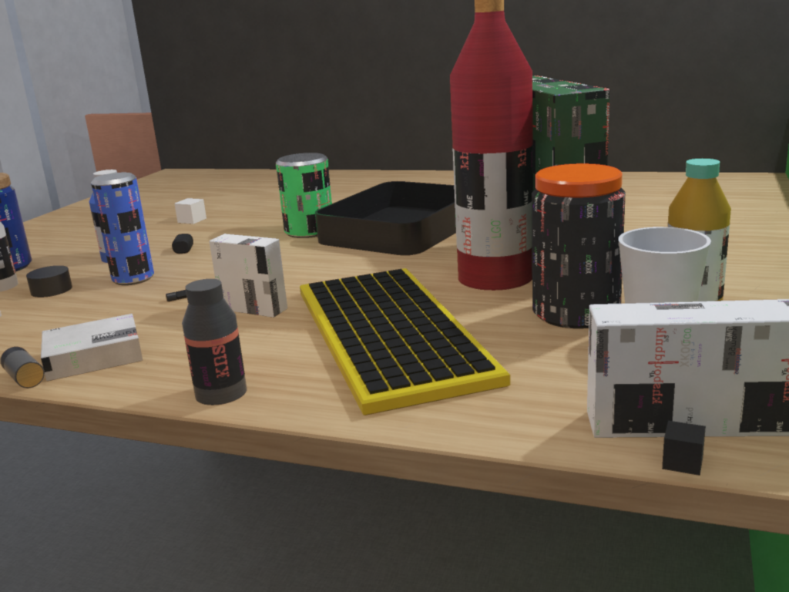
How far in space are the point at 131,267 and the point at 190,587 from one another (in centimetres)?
74.4

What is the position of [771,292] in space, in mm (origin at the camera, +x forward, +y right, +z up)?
(826, 396, 4)

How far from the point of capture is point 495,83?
0.80m

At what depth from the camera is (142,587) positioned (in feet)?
4.79

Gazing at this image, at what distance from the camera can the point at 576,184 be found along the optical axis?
720 mm

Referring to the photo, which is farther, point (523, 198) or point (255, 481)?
point (255, 481)

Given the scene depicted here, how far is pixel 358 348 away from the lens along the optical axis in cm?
72.6

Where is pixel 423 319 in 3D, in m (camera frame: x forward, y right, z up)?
(0.779, 0.029, -0.023)

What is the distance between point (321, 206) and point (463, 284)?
0.987ft

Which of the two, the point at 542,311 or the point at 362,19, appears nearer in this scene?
the point at 542,311

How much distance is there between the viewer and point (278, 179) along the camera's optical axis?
1118 mm

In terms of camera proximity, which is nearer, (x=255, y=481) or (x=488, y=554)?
(x=488, y=554)

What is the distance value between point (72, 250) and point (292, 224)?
0.33 meters

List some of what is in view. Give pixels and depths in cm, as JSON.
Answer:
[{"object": "keyboard", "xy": [398, 342], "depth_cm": 73.1}, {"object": "plug", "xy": [182, 243], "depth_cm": 109.2}]

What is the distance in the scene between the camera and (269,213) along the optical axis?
1.28 meters

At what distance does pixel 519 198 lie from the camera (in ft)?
2.81

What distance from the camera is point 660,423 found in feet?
1.90

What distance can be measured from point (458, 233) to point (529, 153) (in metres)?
0.12
